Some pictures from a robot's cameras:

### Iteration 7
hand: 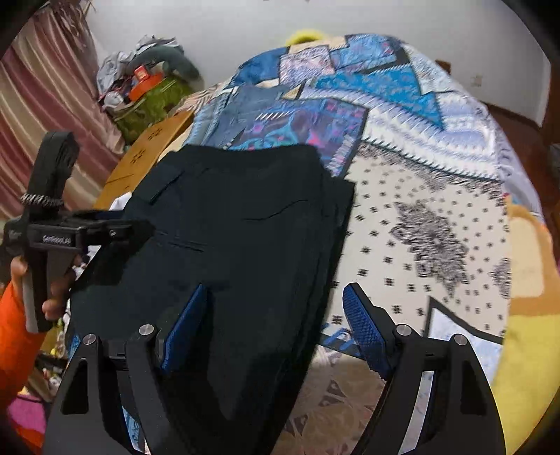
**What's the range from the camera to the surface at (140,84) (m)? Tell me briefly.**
Depth: 1.008 metres.


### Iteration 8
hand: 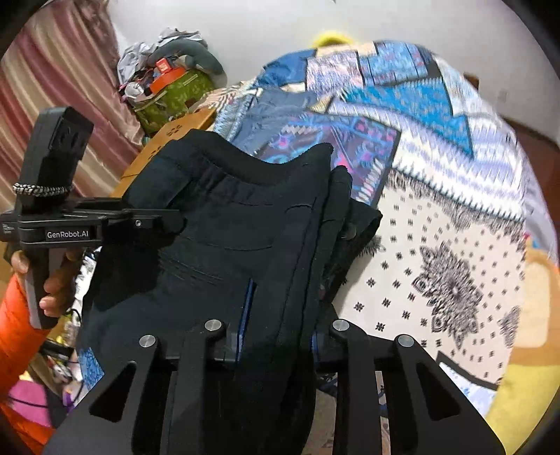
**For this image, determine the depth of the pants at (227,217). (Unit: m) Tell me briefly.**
The camera is 0.173 metres from the pants at (227,217).

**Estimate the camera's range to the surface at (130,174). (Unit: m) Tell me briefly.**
Somewhere near 0.689 metres.

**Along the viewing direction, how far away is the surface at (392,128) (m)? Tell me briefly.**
0.255 metres, roughly.

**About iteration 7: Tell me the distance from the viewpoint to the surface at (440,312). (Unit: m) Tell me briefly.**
Somewhere near 0.116 metres.

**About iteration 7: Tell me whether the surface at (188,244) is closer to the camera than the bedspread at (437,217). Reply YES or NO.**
YES.

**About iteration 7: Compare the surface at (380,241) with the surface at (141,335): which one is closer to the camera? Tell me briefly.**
The closer one is the surface at (141,335).

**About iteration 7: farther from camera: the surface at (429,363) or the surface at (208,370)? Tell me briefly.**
The surface at (208,370), by depth.

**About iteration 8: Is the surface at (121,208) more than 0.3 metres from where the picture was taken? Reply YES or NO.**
NO.

